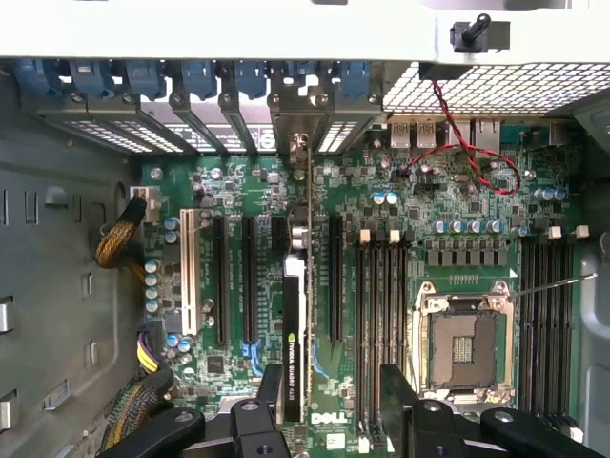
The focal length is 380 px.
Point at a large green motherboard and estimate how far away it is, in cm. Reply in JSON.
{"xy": [429, 233], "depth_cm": 27.3}
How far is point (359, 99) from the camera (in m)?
0.16
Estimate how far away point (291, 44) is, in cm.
11.6
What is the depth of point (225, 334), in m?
0.26
